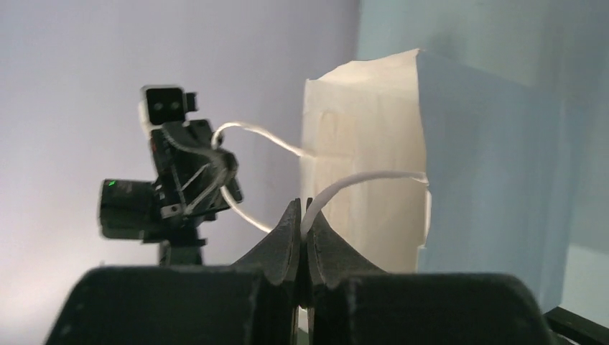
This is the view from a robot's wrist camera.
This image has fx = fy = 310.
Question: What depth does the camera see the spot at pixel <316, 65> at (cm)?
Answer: 86.8 cm

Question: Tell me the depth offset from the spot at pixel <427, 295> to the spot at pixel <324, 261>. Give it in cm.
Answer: 4.7 cm

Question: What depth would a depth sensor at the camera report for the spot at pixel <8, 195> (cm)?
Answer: 62.4 cm

